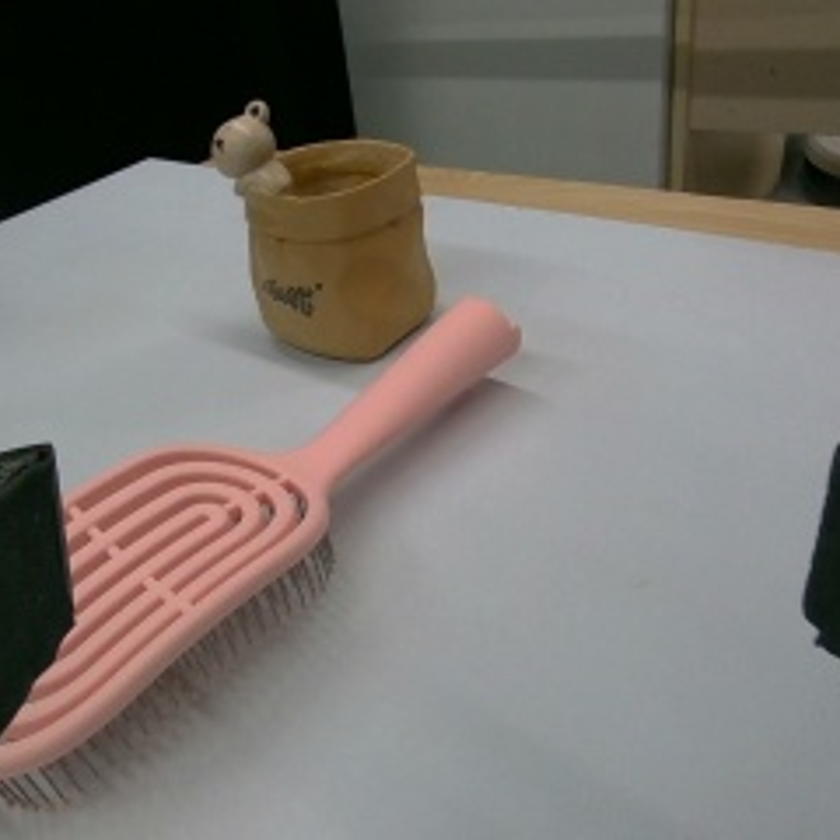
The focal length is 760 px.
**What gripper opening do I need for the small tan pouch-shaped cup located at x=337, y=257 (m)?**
0.074 m

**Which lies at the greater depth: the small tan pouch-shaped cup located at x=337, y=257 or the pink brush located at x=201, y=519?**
the small tan pouch-shaped cup

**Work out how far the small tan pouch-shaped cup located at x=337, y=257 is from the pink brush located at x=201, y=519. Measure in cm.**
13.4 cm

